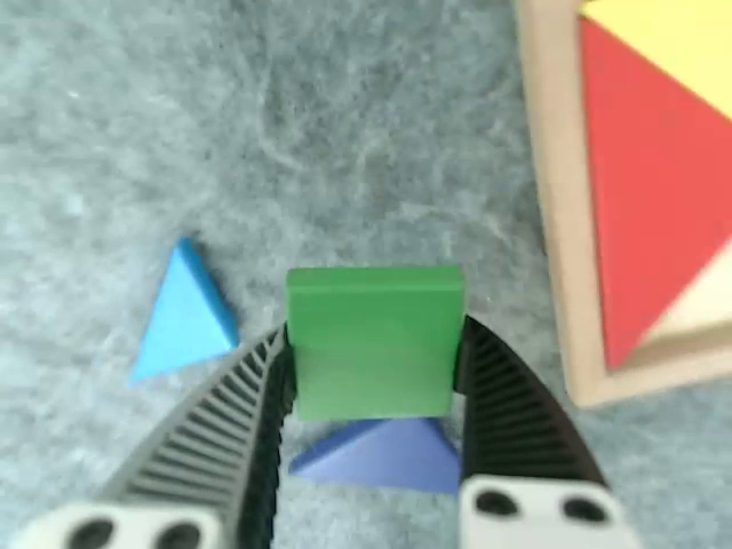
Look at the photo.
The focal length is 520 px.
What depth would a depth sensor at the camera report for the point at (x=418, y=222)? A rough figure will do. 136 mm.
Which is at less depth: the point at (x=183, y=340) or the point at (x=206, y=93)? The point at (x=206, y=93).
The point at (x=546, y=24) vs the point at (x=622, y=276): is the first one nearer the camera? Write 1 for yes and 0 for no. 1
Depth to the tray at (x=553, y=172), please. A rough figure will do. 124 mm.
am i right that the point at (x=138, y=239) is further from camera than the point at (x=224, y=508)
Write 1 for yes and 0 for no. 1
